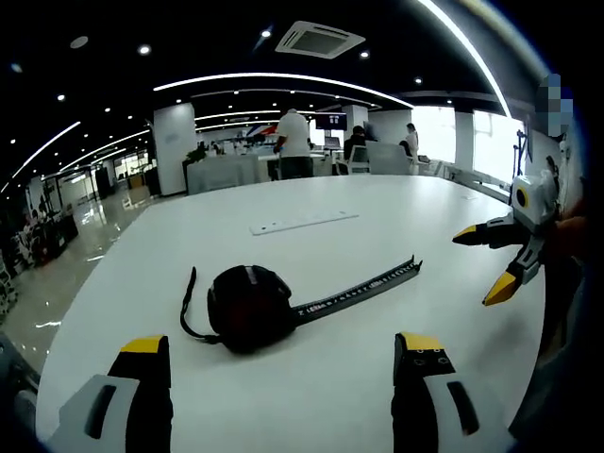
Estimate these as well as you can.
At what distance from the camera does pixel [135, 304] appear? 24.2 cm
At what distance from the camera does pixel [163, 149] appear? 401.6 cm
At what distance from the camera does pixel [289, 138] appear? 288.4 cm
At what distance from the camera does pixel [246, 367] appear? 17.3 cm
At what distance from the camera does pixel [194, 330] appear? 21.3 cm
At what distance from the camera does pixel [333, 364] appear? 17.4 cm
